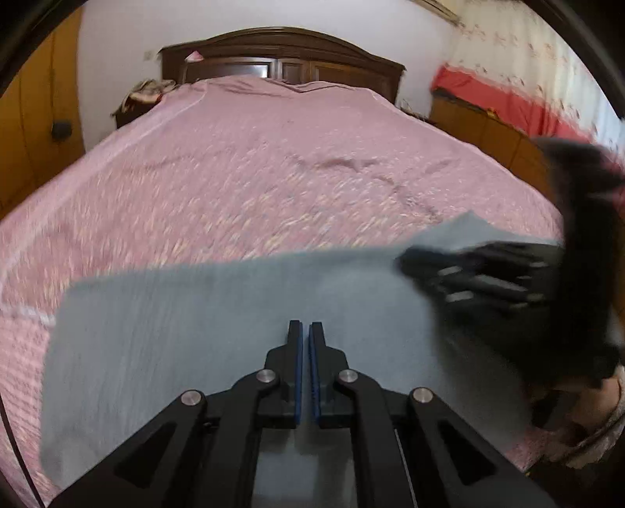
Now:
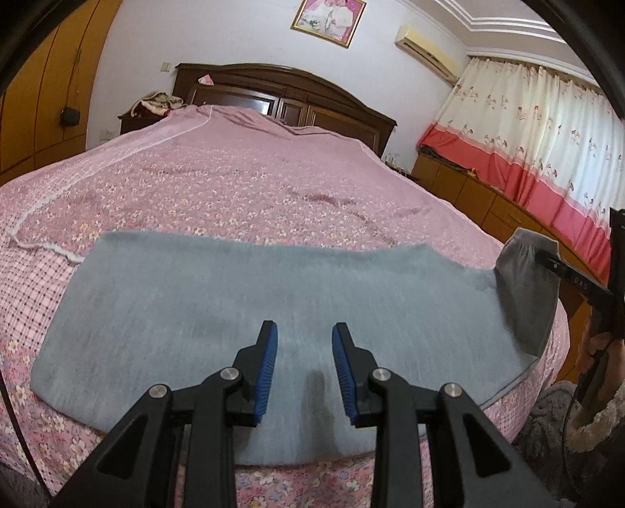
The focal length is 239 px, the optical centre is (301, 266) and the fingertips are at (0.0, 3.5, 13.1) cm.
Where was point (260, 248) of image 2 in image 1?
[257, 262]
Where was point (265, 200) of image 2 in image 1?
[266, 179]
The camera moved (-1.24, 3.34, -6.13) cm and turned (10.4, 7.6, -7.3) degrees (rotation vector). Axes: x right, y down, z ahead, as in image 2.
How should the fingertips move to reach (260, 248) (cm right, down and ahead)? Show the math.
Same point in image 1: (257, 262)
Lens distortion: small
Without the rotation = (257, 262) rotated by (-10.4, -7.6, 7.3) degrees = (221, 298)
Parallax in y = 298 - 248 = 50 px
Pixels from centre = 298 - 266 = 32 px
Depth = (focal length * move down - pixels from centre * move ahead) / parallax = (239 * 3.34 - 32 * (-6.13)) / 50 = (798.26 - (-196.16)) / 50 = 994.42 / 50 = 19.9 cm
Right of the camera = (x - centre x) * depth / focal length = (260 - 301) * 19.9 / 239 = -3.4 cm
Down from the camera = (y - centre y) * depth / focal length = (248 - 266) * 19.9 / 239 = -1.5 cm
From the fingertips = (right, down, depth) - fingertips = (-3.4, -1.5, 19.9) - (0.0, 3.5, 13.1) = (-3.4, -5.0, 6.8) cm
Would closing now pinch that exact spot? no
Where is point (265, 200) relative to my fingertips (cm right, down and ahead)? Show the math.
Same point in image 1: (266, 179)
Lens distortion: small
Without the rotation = (266, 179) rotated by (-10.4, -7.6, 7.3) degrees = (244, 218)
Parallax in x = 244 - 265 = -21 px
Pixels from centre = 244 - 301 = -57 px
Depth = (focal length * move right - pixels from centre * move ahead) / parallax = (239 * (-1.24) - (-57) * (-6.13)) / (-21) = (-296.36 - 349.41) / (-21) = -645.77 / (-21) = 30.8 cm
Right of the camera ~ -4.8 cm
Down from the camera ~ -8.8 cm
From the fingertips = (right, down, depth) - fingertips = (-4.8, -8.8, 30.8) - (0.0, 3.5, 13.1) = (-4.8, -12.3, 17.7) cm
Would closing now pinch that exact spot? no
